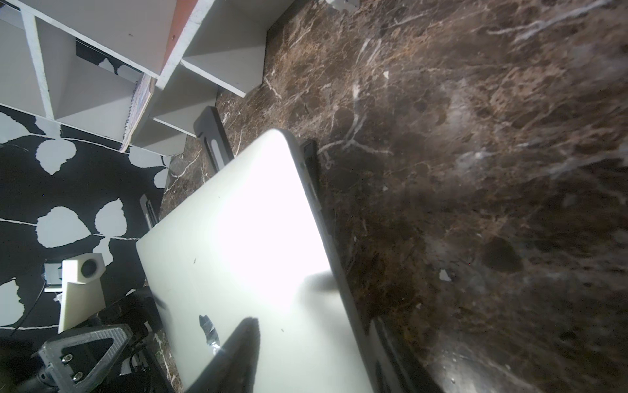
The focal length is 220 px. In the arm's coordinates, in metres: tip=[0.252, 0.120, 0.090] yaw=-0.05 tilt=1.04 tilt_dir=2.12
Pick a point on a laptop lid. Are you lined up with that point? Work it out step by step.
Laptop lid: at (238, 238)
Where the gripper would land, going straight down: (327, 324)
Gap right in the picture ≈ -0.051 m
Gap up in the picture ≈ 0.039 m
Picture right, in the arm's axes = (cos(yaw), sin(yaw)) = (cos(-0.05), sin(-0.05)) = (0.999, -0.050)
Picture up, in the arm's axes = (-sin(yaw), cos(yaw)) = (0.050, 0.999)
Move = gap right * picture right + gap up * picture up = -0.051 * (0.999, -0.050) + 0.039 * (0.050, 0.999) = (-0.049, 0.042) m
Target = tip + move = (0.252, 0.120) + (-0.049, 0.042) = (0.203, 0.162) m
Distance to move = sqrt((-0.049)^2 + 0.042^2) = 0.065 m
Lined up (within 0.02 m)? 0.065 >= 0.02, so no
